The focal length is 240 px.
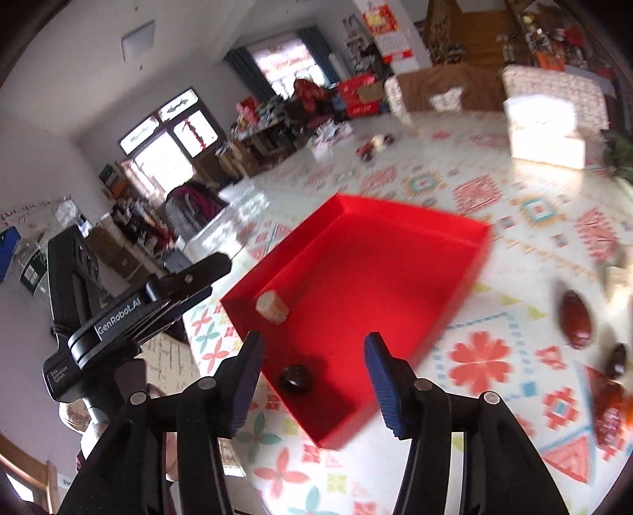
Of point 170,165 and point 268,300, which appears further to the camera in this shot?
point 170,165

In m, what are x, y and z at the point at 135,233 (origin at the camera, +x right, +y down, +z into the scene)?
(-2.408, -0.550, 2.627)

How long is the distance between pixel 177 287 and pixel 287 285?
0.626ft

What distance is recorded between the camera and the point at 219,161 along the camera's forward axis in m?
4.42

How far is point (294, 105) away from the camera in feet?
9.71

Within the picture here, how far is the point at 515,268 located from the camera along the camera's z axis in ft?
0.57

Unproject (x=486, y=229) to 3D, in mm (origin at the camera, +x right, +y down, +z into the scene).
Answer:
(164, -41, 185)

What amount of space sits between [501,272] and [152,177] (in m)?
5.25

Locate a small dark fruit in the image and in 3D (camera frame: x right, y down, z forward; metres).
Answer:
(296, 379), at (-0.014, 0.088, 0.189)

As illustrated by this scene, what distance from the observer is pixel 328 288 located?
27.4cm

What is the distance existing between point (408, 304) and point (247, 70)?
6161 mm

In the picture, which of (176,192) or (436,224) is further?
(176,192)

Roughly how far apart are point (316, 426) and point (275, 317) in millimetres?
124

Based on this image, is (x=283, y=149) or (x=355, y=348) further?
(x=283, y=149)

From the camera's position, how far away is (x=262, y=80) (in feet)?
13.97

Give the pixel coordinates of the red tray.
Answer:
(481, 242)

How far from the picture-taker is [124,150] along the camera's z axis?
10.565ft

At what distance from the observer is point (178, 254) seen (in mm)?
391

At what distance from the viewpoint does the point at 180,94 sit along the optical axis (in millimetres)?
3466
